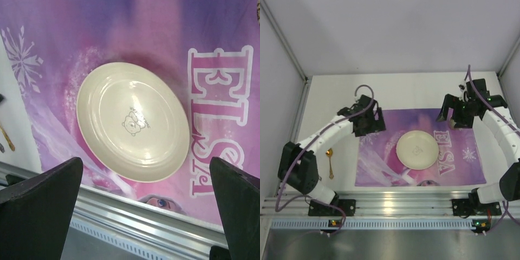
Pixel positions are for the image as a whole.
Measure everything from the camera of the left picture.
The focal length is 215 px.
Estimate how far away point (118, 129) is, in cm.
36.7
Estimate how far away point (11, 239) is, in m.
0.072
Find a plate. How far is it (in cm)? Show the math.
Pixel: (133, 122)
Opposite edges: (87, 76), (178, 168)
Apparent span = √((178 − 87)² + (168 − 76)²) = 129 px
Real span ≈ 19.4 cm
Depth = focal length × real span / apparent span = 215 × 19.4 / 129 = 32.3 cm
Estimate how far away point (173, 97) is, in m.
0.280
